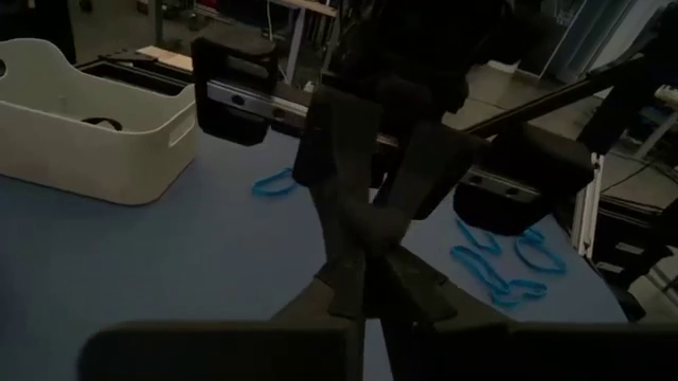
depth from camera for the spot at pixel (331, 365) 3.6 centimeters
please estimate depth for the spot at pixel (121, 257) 26.9 centimeters
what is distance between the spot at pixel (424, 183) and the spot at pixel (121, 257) 25.0 centimeters
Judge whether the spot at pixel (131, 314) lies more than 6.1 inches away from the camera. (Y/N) Y
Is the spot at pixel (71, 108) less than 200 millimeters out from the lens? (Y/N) N
